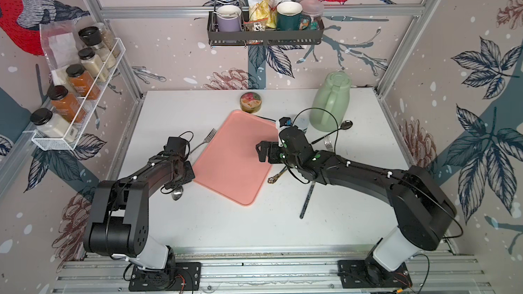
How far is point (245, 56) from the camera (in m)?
1.152
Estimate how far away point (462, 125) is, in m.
0.814
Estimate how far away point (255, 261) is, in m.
0.780
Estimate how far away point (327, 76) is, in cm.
94.7
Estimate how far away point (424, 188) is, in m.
0.475
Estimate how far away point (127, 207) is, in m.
0.462
